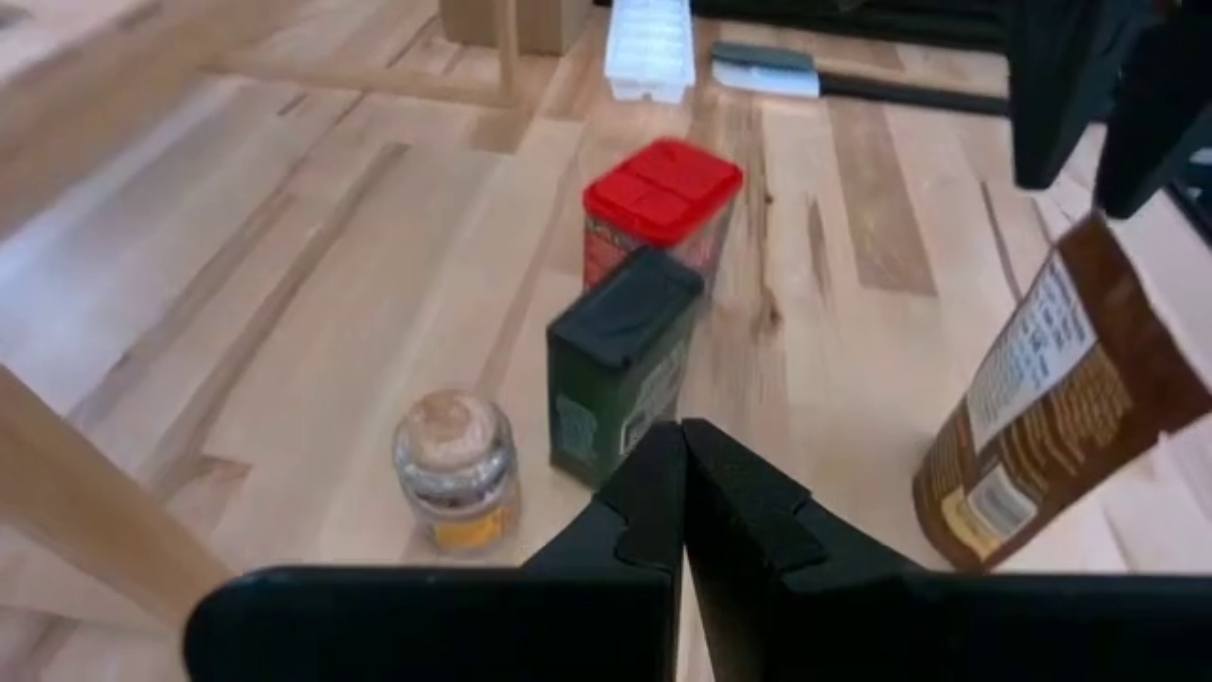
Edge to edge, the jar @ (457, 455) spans 1.5 in.
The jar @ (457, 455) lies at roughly 7.6 in from the camera.
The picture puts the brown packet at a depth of 6.6 in.
